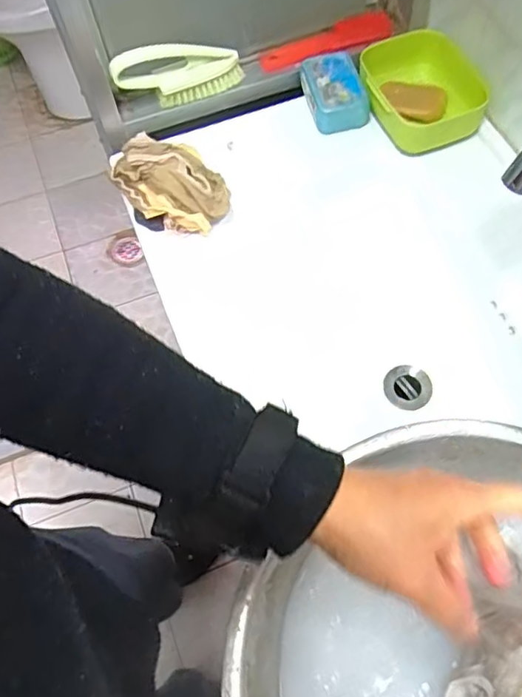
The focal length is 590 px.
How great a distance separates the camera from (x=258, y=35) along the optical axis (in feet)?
2.634

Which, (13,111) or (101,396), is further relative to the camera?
(13,111)

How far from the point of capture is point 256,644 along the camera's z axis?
0.425m

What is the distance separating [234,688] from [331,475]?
20.3 centimetres

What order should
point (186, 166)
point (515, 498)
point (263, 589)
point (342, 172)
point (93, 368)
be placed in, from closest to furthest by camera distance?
point (93, 368)
point (515, 498)
point (263, 589)
point (186, 166)
point (342, 172)

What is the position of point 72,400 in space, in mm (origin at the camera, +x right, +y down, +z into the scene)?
(-87, 24, 277)

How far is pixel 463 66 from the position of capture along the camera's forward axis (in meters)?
0.790

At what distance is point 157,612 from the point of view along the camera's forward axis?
942mm

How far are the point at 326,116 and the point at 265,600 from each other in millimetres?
585

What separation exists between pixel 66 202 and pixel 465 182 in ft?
4.722

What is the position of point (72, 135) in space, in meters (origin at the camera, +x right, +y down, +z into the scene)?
(-0.636, -0.719, 2.014)

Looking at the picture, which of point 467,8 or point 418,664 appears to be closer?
point 418,664

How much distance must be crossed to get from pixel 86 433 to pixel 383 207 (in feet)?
1.963

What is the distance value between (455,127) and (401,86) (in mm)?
112

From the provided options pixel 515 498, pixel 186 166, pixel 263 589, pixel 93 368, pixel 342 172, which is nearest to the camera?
pixel 93 368

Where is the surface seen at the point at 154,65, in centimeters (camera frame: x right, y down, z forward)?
(-13.4, -35.8, 75.3)

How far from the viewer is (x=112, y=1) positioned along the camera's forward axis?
69.6 centimetres

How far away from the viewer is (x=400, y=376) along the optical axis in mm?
736

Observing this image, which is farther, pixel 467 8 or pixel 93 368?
pixel 467 8

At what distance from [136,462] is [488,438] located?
0.998ft

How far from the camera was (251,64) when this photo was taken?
32.06 inches

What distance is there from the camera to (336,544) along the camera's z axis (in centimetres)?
29.5

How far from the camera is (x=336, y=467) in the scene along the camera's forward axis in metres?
0.309
